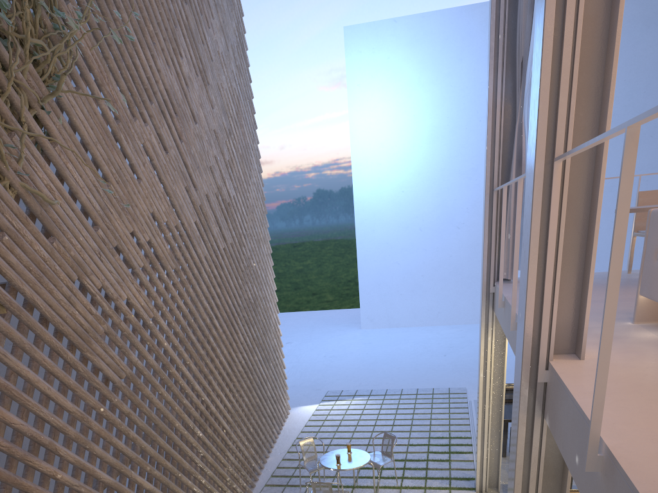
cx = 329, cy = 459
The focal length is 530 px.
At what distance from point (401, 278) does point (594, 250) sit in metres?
8.22

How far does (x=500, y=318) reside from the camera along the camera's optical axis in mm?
2731

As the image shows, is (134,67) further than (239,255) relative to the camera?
No

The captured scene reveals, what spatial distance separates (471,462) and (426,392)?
6.16ft

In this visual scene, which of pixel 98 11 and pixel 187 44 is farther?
pixel 187 44

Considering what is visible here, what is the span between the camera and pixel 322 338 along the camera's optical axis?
29.9 feet

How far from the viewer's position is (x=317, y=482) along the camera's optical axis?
320 cm

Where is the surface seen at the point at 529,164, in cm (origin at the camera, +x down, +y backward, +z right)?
(-75, -134, 51)

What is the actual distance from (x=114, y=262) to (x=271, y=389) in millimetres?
2709

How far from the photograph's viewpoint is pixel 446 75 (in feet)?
25.5

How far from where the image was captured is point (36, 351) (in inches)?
62.4

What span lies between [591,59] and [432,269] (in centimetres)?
813

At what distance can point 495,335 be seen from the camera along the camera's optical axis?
10.8 ft

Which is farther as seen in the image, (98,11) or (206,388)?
(206,388)

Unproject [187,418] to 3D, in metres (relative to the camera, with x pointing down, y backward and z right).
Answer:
(-0.21, -2.75, -0.73)

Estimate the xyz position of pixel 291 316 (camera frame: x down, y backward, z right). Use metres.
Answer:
(-3.13, -11.64, -0.83)

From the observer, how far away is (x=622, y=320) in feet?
6.02

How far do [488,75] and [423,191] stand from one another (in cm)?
621

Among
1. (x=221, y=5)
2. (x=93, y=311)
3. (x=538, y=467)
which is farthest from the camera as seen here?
(x=221, y=5)

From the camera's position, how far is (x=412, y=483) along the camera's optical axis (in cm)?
387

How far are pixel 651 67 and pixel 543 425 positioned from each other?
8.74m

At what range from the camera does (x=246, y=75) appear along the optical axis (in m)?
4.33

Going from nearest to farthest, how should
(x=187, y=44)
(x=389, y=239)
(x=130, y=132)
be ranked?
1. (x=130, y=132)
2. (x=187, y=44)
3. (x=389, y=239)
